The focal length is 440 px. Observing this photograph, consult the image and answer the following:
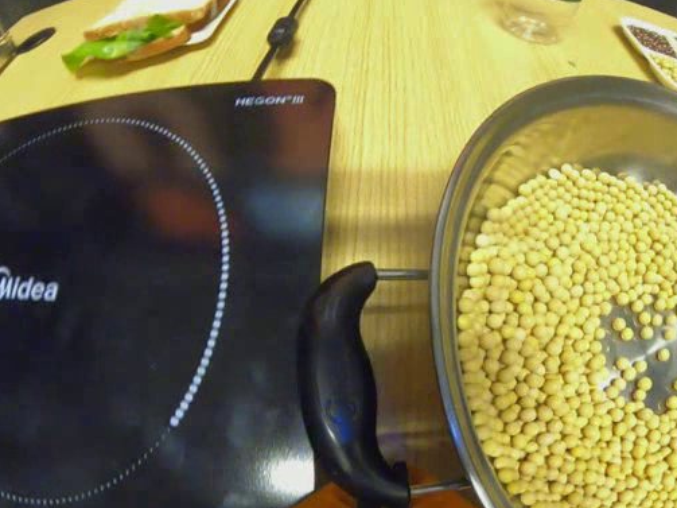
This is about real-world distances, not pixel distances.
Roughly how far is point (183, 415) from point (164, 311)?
4.4 cm

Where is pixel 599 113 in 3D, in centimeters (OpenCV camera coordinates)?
(13.3, -8.8, 18.2)

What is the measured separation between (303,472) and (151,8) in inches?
14.85

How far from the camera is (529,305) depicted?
0.574ft

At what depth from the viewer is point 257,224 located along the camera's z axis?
167mm

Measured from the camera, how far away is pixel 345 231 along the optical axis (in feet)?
0.688

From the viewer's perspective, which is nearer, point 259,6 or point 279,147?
point 279,147

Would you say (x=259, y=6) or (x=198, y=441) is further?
(x=259, y=6)

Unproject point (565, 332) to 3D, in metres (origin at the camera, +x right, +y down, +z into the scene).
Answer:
(0.103, 0.039, 0.171)

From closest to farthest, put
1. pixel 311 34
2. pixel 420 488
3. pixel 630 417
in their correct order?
pixel 420 488 < pixel 630 417 < pixel 311 34

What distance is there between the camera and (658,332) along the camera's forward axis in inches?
6.76

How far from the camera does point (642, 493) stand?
129 mm

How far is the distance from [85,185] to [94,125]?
4.8 cm

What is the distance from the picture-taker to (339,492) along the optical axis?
0.369 feet

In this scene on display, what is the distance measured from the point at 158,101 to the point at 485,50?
246mm

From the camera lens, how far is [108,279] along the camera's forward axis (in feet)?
0.513

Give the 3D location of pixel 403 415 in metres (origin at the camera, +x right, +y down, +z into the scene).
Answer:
(0.026, 0.078, 0.167)

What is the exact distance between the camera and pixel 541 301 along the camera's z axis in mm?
176

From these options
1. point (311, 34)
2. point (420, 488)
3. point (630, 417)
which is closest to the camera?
point (420, 488)

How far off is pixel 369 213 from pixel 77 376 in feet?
0.525

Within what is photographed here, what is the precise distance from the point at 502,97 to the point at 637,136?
0.327ft

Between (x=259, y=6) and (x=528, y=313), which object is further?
(x=259, y=6)

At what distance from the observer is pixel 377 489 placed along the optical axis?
9.9 cm
